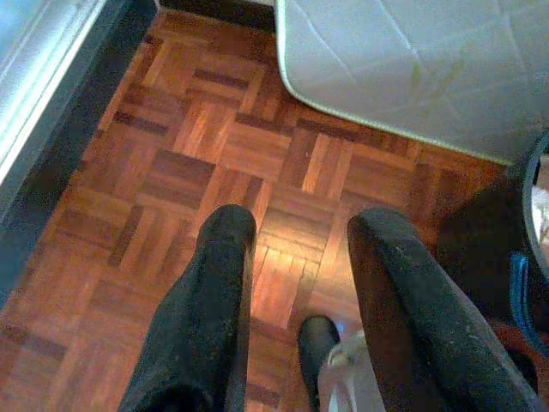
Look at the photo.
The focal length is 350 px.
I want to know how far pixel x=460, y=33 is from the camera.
Approximately 43.0 centimetres
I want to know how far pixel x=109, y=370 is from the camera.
Approximately 58.5 centimetres
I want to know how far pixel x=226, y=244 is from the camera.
Approximately 7.7 centimetres
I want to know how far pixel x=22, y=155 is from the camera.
Approximately 59.5 centimetres
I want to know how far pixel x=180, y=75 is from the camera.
Approximately 74.6 centimetres
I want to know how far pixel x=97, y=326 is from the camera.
Approximately 60.7 centimetres
